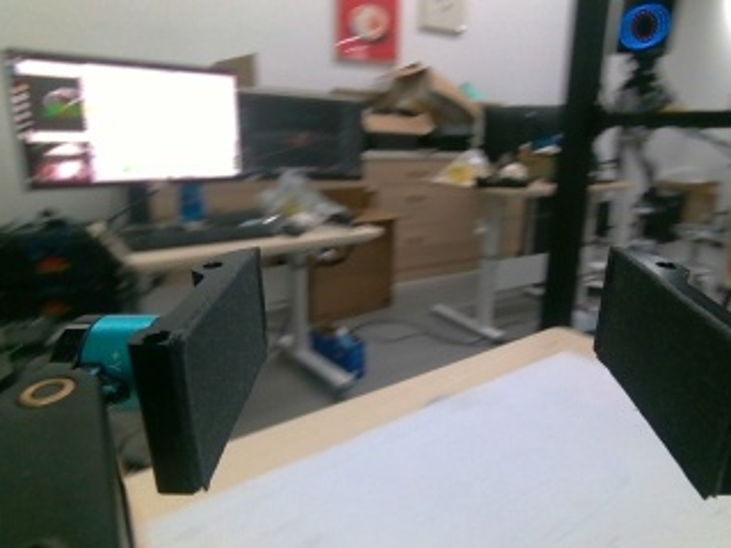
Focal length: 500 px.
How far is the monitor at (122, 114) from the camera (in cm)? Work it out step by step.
Real span: about 34.5 cm
Edges: (120, 62), (125, 180)
Apparent span = sqrt((125 - 120)^2 + (180 - 62)^2) = 118 px
Depth = focal length * real span / apparent span = 500 * 34.5 / 118 = 146.2 cm
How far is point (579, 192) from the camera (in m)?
1.47
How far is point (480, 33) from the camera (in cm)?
380.7
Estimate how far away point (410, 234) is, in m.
3.21
